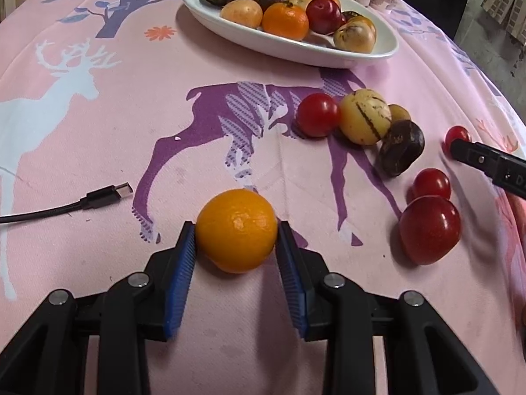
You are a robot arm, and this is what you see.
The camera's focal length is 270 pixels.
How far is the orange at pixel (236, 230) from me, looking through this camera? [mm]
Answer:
102
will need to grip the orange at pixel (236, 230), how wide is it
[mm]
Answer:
34
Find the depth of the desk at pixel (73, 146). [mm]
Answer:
152
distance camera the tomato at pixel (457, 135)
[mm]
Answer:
179
